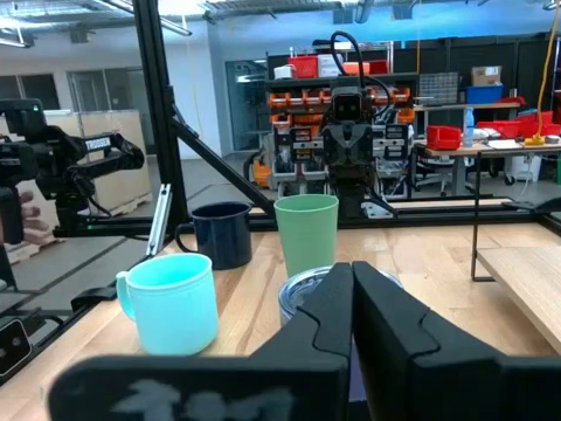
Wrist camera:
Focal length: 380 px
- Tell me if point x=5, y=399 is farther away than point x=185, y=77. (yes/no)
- No
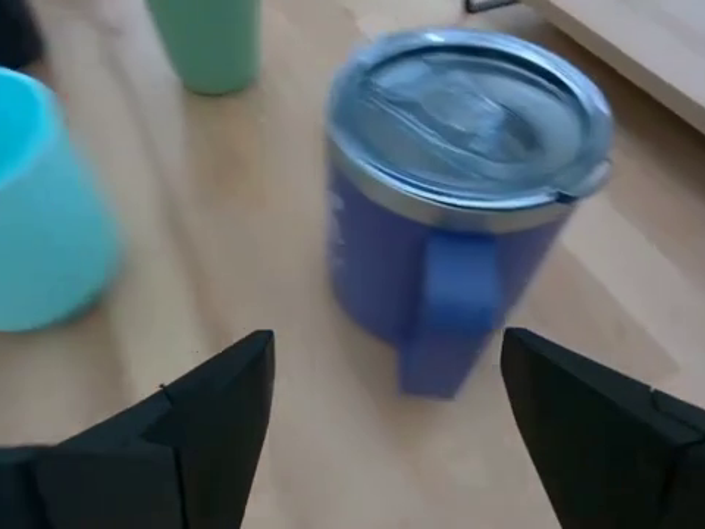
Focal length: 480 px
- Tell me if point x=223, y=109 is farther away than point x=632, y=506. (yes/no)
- Yes
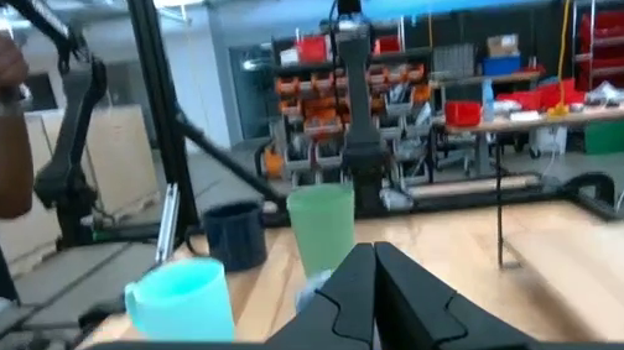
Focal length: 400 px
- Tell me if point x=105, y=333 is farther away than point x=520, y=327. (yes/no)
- Yes
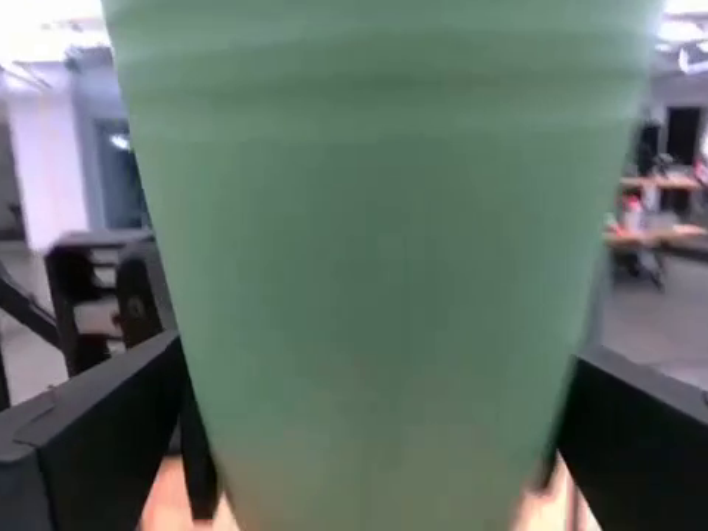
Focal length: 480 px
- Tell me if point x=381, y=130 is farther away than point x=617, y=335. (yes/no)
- No
